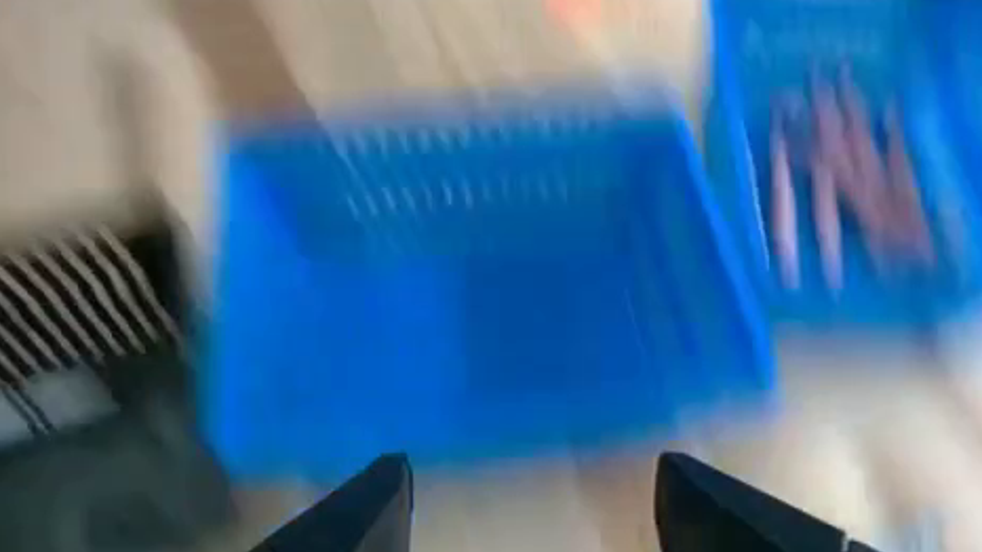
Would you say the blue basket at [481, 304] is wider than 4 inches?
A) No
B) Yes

B) Yes

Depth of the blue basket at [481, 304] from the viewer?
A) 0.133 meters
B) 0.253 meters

B) 0.253 meters

